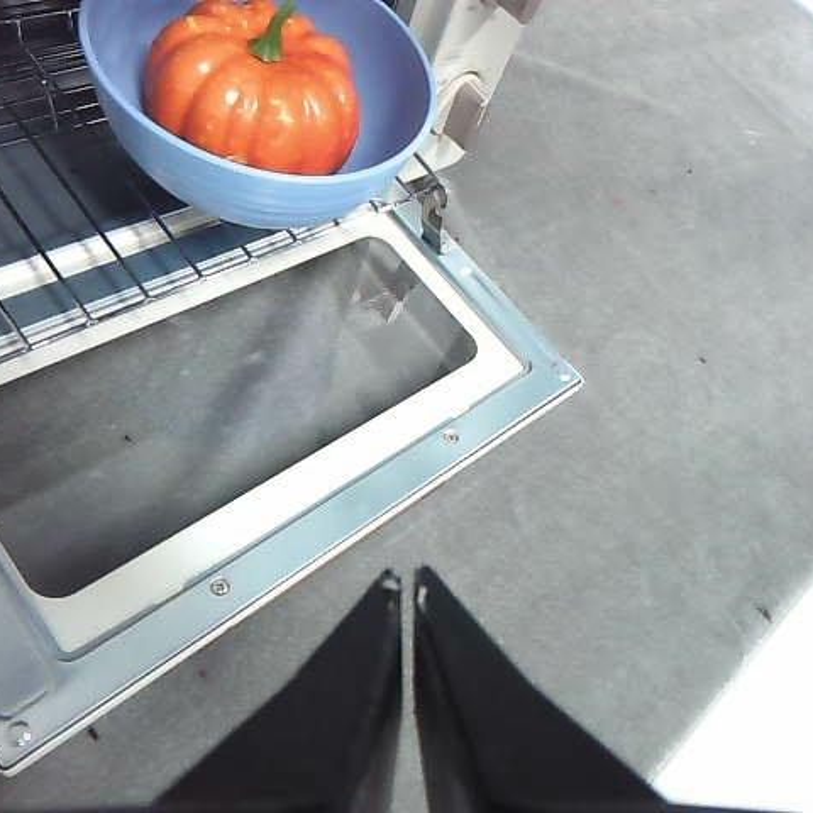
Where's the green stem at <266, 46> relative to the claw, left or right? left
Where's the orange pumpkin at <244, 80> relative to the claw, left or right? left
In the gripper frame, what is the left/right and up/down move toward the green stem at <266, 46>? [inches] 2.1 inches to the left, 3.8 inches up
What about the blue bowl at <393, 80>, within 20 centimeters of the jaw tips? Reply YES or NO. NO
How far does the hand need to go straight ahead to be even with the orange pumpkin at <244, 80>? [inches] 7.8 inches
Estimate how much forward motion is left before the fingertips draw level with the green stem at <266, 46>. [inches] 8.3 inches
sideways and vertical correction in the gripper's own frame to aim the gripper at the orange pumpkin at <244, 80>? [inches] 2.4 inches to the left, 3.4 inches up
